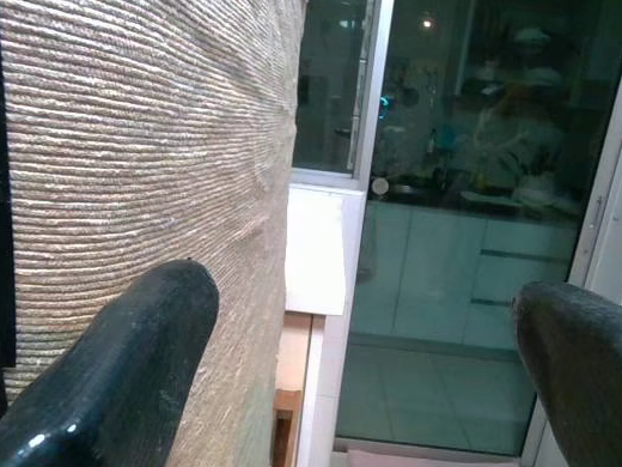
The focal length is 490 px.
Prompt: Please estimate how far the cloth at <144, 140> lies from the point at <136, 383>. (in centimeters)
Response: 5.2 centimeters

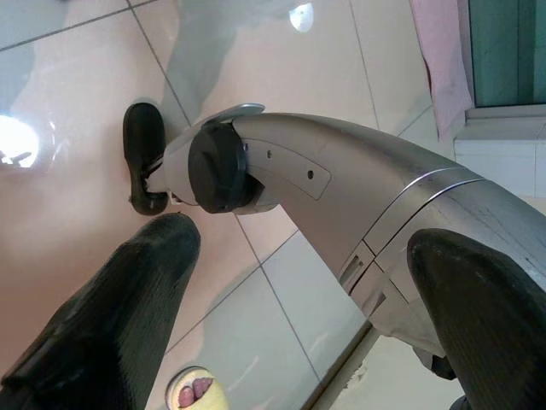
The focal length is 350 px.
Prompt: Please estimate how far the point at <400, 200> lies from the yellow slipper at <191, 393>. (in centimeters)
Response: 71.3 centimeters

